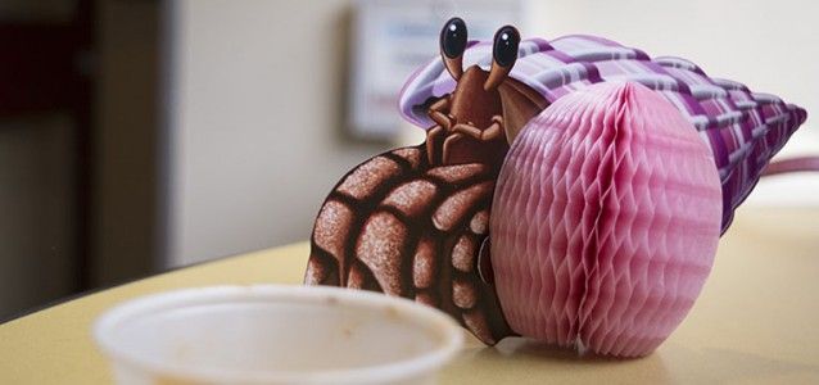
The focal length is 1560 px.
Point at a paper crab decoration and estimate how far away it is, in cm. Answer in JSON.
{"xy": [552, 191], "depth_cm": 71.8}
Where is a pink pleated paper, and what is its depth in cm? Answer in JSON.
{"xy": [603, 221], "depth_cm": 71.3}
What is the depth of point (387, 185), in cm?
76.0
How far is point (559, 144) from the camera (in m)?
0.72
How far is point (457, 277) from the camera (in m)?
0.76
